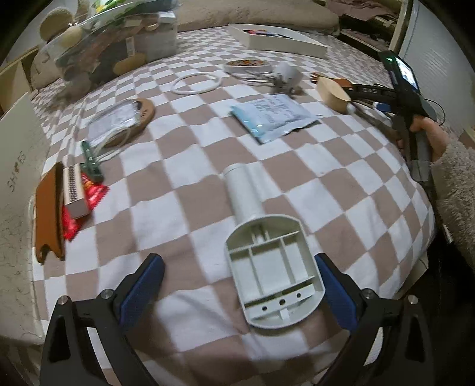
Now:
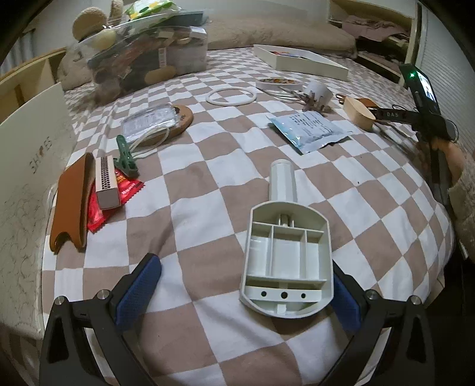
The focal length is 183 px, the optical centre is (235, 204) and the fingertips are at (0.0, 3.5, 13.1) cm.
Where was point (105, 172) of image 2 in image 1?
[72, 183]
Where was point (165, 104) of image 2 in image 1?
[129, 99]
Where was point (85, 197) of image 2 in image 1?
[59, 207]
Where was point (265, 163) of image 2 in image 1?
[221, 157]
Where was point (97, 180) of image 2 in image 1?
[66, 193]
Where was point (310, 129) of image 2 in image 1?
[273, 115]
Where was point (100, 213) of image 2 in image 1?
[73, 222]
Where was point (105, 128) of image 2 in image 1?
[74, 130]
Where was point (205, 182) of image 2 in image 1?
[162, 183]
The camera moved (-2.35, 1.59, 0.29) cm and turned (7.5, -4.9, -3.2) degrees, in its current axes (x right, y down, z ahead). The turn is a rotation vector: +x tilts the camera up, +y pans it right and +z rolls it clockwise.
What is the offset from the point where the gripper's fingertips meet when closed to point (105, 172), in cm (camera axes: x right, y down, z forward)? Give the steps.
In image 1: (72, 183)
Lens distortion: too large to triangulate
Depth by eye ≈ 12.3 cm
Right of the camera ≈ -10.9 cm
Down from the camera ≈ -2.7 cm
From the fingertips = (right, down, depth) − fingertips = (-10.9, -2.7, 12.3) − (0.0, 3.5, 13.1) = (-10.9, -6.2, -0.8) cm
Between the fingers? no
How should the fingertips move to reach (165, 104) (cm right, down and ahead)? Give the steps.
In image 1: (129, 99)
Lens distortion: too large to triangulate
Depth by eye ≈ 21.8 cm
Right of the camera ≈ -10.0 cm
Down from the camera ≈ -14.2 cm
From the fingertips = (right, down, depth) − fingertips = (-10.0, -14.2, 21.8) − (0.0, 3.5, 13.1) = (-10.0, -17.7, 8.7) cm
Between the fingers? no
